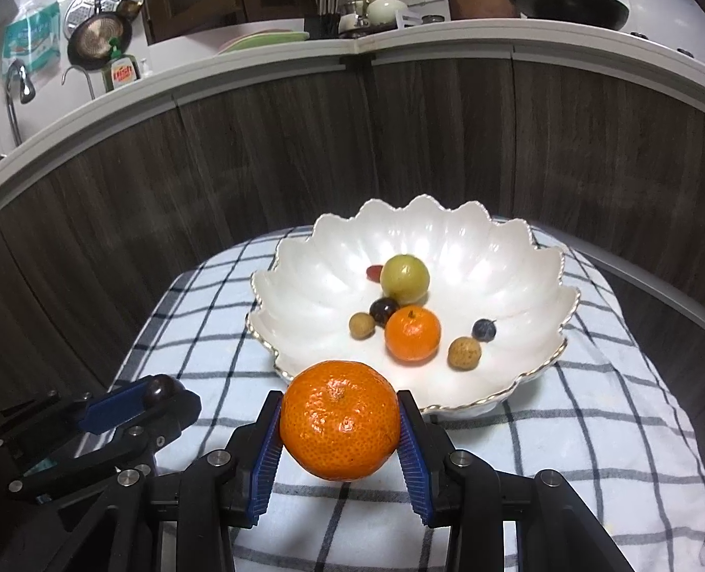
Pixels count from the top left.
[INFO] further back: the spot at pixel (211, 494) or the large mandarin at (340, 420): The large mandarin at (340, 420).
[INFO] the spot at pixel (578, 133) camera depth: 370 mm.
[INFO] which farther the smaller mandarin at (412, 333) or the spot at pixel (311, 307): The spot at pixel (311, 307).
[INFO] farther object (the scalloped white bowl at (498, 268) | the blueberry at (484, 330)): The scalloped white bowl.
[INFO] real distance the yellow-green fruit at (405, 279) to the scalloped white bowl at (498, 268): 111 mm.
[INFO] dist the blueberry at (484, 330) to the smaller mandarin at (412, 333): 68 mm.
